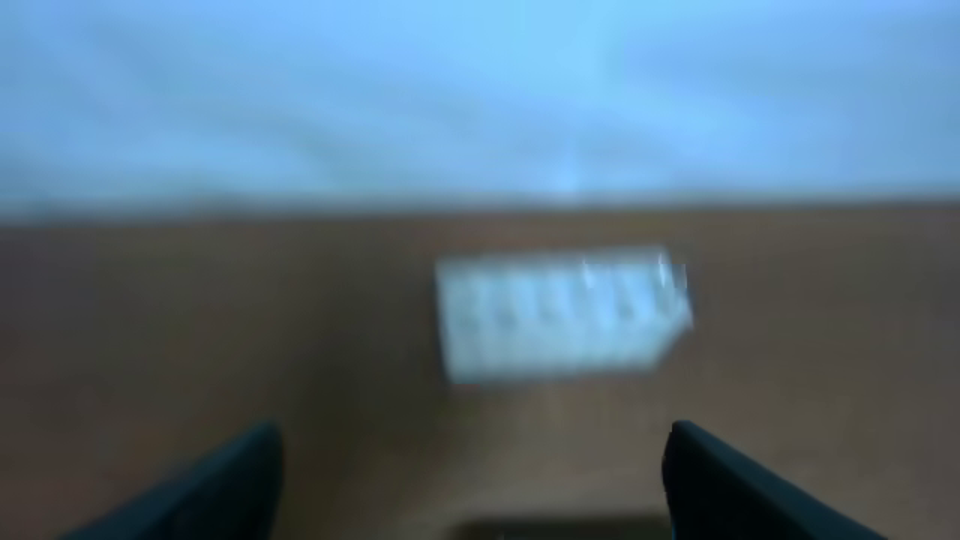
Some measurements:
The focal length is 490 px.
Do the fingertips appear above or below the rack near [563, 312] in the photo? below
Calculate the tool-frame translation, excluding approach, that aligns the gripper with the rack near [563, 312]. 5.5 cm right and 12.0 cm down
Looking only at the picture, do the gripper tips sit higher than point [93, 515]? yes
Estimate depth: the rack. 37.1 cm
